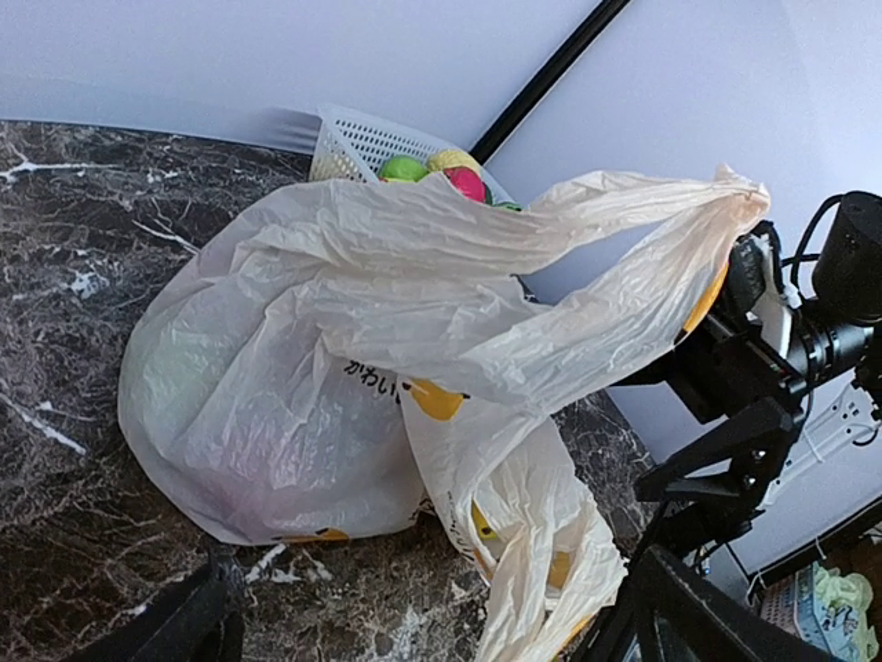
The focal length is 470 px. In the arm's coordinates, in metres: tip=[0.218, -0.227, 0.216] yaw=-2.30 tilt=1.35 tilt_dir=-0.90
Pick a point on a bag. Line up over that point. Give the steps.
Bag: pixel (403, 288)
Spot straight below the gripper: (209, 661)
Error right in the picture ≈ -0.006 m (as if seen from straight overhead; perspective puts the point's pixel right of the landing spot)
Error up in the picture ≈ 0.121 m
Picture right, in the arm's axes = (cos(yaw), sin(yaw)) = (cos(-2.30), sin(-2.30)) = (-0.666, -0.746)
Picture up, in the arm's axes = (-sin(yaw), cos(yaw)) = (0.746, -0.666)
Move = error right × picture right + error up × picture up = -0.006 × (-0.666, -0.746) + 0.121 × (0.746, -0.666) = (0.094, -0.076) m
Goal = tip + move = (0.218, -0.227) + (0.094, -0.076) = (0.312, -0.303) m
Distance to move = √(0.094² + (-0.076)²) = 0.121 m
Lined up to begin with (within 0.02 m)? 0.121 ≥ 0.02, so no
